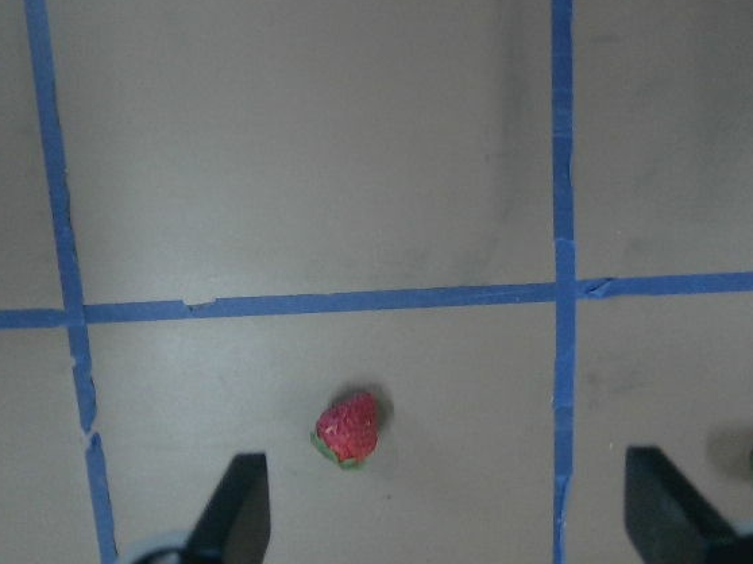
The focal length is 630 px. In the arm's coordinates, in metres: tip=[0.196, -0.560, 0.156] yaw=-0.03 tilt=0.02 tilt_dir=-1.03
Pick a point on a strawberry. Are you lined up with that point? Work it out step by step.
Strawberry: at (347, 429)
Spot straight below the gripper: (419, 319)
Error right in the picture ≈ -0.036 m
Error up in the picture ≈ -0.046 m
Picture right, in the arm's axes = (cos(yaw), sin(yaw)) = (cos(-0.03), sin(-0.03)) = (1.000, -0.030)
Picture up, in the arm's axes = (-sin(yaw), cos(yaw)) = (0.030, 1.000)
Move = error right * picture right + error up * picture up = -0.036 * (1.000, -0.030) + (-0.046) * (0.030, 1.000) = (-0.037, -0.045) m
New position = tip + move = (0.196, -0.560) + (-0.037, -0.045) = (0.159, -0.605) m
Length of the move = sqrt((-0.037)^2 + (-0.045)^2) = 0.058 m
Lined up (within 0.02 m)? 0.058 >= 0.02, so no
